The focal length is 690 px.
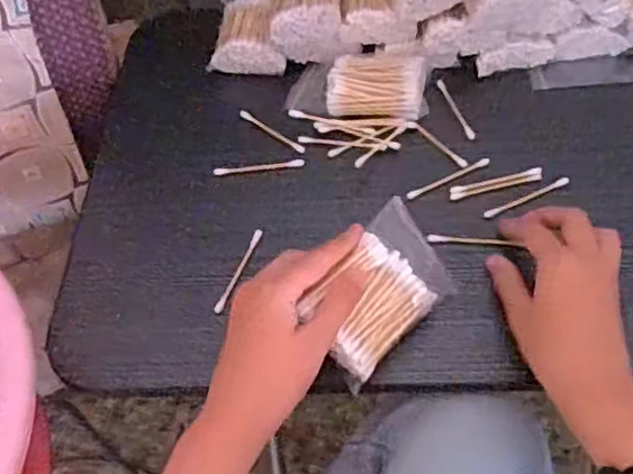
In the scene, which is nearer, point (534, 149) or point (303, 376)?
point (303, 376)

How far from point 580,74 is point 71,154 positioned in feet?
1.45

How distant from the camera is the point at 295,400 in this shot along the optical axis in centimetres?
38.2

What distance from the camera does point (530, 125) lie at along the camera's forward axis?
539 millimetres

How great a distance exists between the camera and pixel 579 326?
38.1 centimetres

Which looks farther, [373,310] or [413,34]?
[413,34]

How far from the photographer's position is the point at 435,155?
528 mm

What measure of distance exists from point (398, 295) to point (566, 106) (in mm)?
240

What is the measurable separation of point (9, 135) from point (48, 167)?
1.91 inches

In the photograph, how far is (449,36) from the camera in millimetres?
548

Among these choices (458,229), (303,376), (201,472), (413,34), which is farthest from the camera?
(413,34)

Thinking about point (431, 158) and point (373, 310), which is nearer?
point (373, 310)

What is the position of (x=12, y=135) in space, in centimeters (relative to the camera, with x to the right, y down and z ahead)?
(-25.3, -8.5, 58.2)

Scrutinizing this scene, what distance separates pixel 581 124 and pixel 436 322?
0.693ft

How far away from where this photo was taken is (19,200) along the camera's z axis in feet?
2.08

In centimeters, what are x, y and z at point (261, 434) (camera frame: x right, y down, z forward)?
(-2.9, 10.5, 36.8)

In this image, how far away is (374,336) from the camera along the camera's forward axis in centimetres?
41.5

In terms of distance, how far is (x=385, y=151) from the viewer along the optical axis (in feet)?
1.74

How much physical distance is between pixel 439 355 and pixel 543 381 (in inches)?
2.82

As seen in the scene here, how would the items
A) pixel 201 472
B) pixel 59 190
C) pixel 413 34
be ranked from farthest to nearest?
pixel 59 190 → pixel 413 34 → pixel 201 472

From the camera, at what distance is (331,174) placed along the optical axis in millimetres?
522

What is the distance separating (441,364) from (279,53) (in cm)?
29.7

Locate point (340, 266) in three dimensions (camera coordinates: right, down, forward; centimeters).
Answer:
(1.4, 1.8, 42.0)
